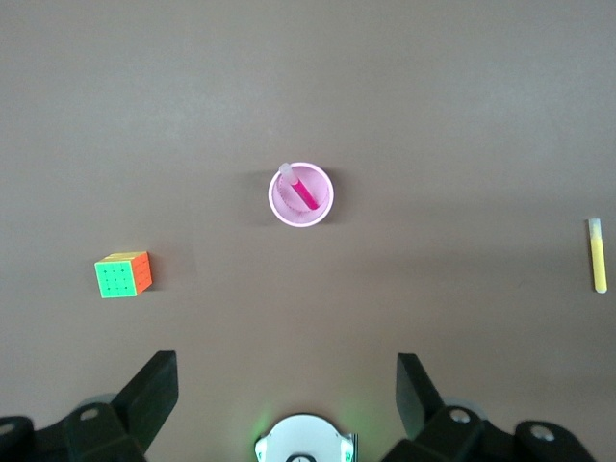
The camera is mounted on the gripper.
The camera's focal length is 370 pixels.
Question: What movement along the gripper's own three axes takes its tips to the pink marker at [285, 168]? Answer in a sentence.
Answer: Along the gripper's own axes, the pink marker at [285, 168] is offset from the fingertips by 2.4 cm left, 12.1 cm up and 34.7 cm forward.

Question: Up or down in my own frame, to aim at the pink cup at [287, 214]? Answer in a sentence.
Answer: The gripper, to aim squarely at the pink cup at [287, 214], must move in the image up.

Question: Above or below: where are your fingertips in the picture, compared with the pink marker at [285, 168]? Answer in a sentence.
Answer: In the picture, the fingertips are below the pink marker at [285, 168].

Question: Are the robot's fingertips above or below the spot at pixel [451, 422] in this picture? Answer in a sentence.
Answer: The robot's fingertips appear above the spot at pixel [451, 422] in the picture.

